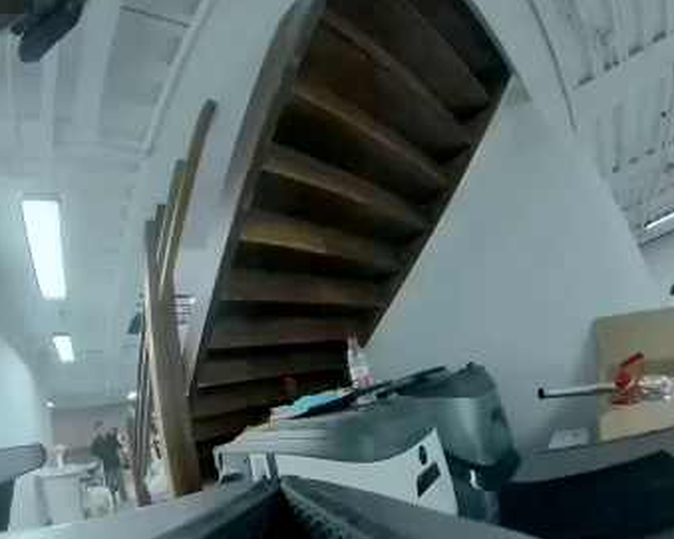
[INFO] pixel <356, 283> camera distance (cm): 187.3
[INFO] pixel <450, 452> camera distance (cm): 108.8
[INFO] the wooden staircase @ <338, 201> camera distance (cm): 136.4
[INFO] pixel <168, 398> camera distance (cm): 123.2
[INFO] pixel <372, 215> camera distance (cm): 156.3
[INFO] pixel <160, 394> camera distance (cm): 121.4
